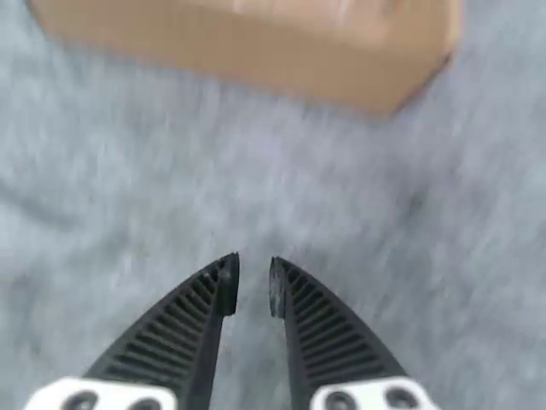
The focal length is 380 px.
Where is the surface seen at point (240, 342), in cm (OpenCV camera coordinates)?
(-1.5, 5.1, 14.5)

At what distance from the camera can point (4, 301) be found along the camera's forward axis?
0.137m

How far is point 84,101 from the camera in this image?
164 millimetres

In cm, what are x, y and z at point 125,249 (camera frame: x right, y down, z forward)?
(-6.0, 1.7, 14.8)

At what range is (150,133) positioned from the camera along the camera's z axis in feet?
0.534

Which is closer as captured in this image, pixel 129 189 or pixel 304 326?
pixel 304 326

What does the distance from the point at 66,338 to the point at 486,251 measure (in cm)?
17.4

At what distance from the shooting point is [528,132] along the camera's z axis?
0.196 metres

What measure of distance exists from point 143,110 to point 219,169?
42 mm

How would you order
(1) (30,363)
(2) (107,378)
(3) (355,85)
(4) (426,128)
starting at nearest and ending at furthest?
(2) (107,378), (1) (30,363), (3) (355,85), (4) (426,128)

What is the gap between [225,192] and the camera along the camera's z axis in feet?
0.525

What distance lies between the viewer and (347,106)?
0.174m

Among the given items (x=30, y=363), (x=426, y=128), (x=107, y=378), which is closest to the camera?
(x=107, y=378)

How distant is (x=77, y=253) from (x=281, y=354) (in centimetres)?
8.6

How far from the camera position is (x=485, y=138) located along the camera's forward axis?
0.190m

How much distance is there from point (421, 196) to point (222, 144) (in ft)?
0.304

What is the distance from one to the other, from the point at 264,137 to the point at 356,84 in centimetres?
4.5

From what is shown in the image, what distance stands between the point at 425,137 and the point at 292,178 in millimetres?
70

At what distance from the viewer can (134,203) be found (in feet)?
0.503

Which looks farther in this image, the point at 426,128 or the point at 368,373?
the point at 426,128

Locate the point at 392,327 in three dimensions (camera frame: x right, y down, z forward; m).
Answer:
(0.045, 0.049, 0.156)

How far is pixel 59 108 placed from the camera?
162 millimetres

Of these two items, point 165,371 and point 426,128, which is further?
point 426,128
